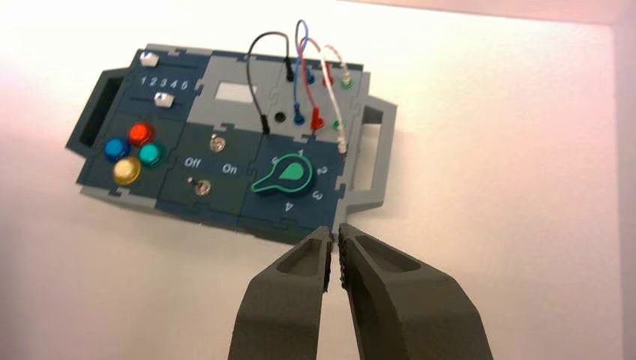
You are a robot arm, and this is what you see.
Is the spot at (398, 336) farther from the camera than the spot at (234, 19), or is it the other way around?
The spot at (234, 19)
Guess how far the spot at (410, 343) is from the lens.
2.7 inches
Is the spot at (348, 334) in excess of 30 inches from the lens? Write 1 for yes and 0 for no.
0
